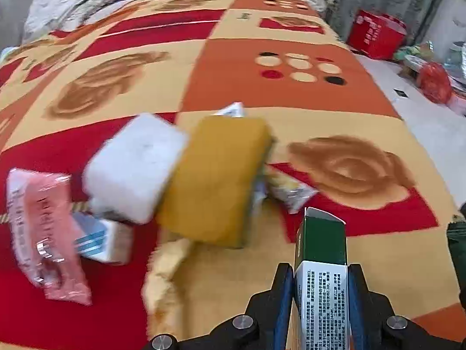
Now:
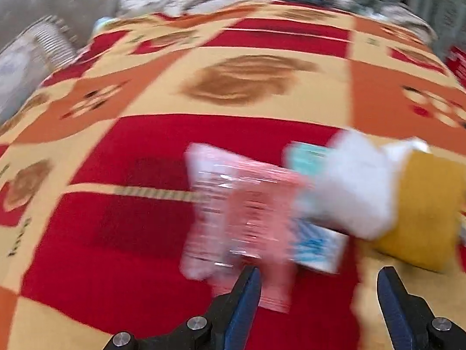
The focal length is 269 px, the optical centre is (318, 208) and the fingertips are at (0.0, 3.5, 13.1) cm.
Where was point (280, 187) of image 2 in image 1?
[60, 190]
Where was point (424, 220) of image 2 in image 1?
[202, 192]
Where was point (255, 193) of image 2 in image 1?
[43, 200]
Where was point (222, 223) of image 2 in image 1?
[26, 232]
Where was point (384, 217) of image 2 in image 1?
[147, 198]
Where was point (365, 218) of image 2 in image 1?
[131, 202]
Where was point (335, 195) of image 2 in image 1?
[97, 185]
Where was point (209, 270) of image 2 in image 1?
[38, 273]
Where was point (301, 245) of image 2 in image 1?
[84, 241]
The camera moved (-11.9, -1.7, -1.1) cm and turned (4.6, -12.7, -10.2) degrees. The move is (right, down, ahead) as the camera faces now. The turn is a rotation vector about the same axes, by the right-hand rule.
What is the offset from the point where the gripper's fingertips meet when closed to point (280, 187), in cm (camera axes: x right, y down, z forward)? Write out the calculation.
In image 1: (60, 190)
Lens distortion: too large to triangulate
Depth ≈ 15.9 cm
Right of the camera = (x - centre x) · depth / focal length = (280 - 318) · 15.9 / 269 = -2.2 cm
Down from the camera = (y - centre y) · depth / focal length = (187 - 208) · 15.9 / 269 = -1.2 cm
From the fingertips = (right, down, depth) - fingertips = (-2.2, -1.2, 15.9) - (0.0, 3.5, 13.1) = (-2.2, -4.7, 2.8) cm
Between the fingers? no
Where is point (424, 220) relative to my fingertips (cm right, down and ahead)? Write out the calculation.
In image 1: (202, 192)
Lens distortion: too large to triangulate
Depth ≈ 19.4 cm
Right of the camera ≈ 8.0 cm
Down from the camera ≈ 0.9 cm
From the fingertips = (right, down, depth) - fingertips = (8.0, 0.9, 19.4) - (0.0, 3.5, 13.1) = (8.0, -2.6, 6.3) cm
Between the fingers? no
